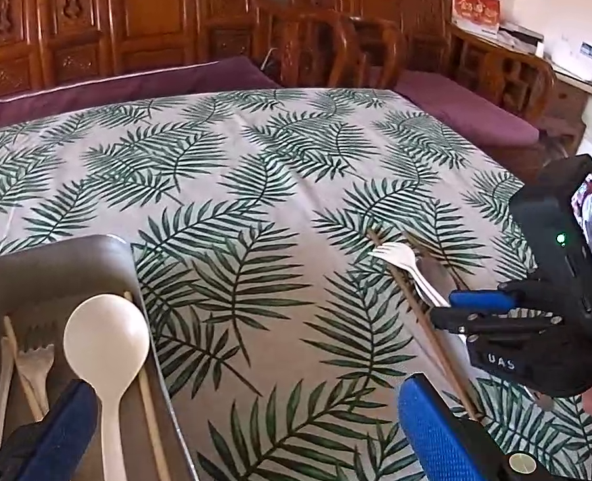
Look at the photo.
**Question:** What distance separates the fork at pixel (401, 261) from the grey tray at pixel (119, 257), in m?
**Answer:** roughly 0.215 m

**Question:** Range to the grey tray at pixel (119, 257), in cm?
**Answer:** roughly 25.0 cm

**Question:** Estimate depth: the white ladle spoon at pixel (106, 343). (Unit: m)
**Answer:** roughly 0.219 m

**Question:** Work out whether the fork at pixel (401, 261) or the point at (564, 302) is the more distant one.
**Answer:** the fork at pixel (401, 261)

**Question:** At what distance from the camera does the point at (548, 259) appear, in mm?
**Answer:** roughly 166 mm

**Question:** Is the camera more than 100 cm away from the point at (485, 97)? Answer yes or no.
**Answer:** yes

